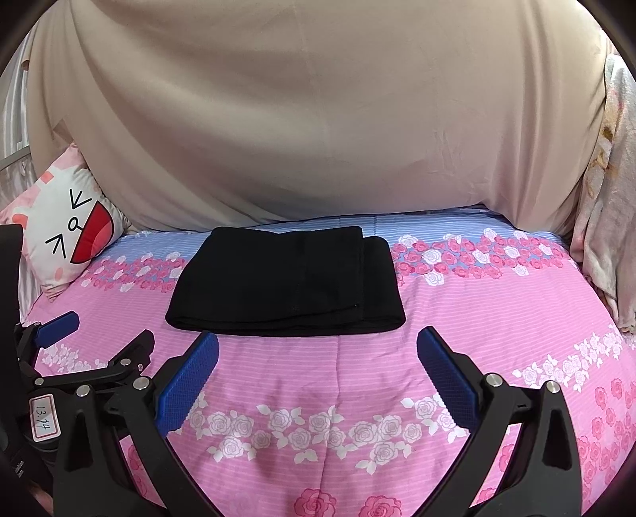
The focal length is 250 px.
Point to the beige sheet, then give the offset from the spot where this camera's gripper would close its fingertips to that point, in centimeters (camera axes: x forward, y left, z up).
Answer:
[318, 119], offset (17.7, -0.1, 23.1)

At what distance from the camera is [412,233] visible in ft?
1.440

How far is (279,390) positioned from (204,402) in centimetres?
8.5

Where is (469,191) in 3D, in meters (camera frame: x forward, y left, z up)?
(0.390, -0.291, 0.128)

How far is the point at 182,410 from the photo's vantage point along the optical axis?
0.224 ft

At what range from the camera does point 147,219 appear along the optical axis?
51.9 cm

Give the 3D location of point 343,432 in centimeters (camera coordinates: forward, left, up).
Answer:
(18.0, -2.3, -15.7)

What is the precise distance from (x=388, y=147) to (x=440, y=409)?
1.129 feet

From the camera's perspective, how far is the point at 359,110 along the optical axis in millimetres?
294

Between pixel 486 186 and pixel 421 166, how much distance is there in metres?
0.165

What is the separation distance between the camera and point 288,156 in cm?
34.7

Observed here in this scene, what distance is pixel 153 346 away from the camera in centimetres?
13.6

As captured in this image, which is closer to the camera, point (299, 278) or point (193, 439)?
point (193, 439)

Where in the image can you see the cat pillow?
(68, 235)

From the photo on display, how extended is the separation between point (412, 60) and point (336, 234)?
0.942 ft

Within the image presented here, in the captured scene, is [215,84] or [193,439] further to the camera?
[215,84]

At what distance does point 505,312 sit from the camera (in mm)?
264

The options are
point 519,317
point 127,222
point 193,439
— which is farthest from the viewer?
point 127,222

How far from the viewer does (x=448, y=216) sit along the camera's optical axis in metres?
0.462
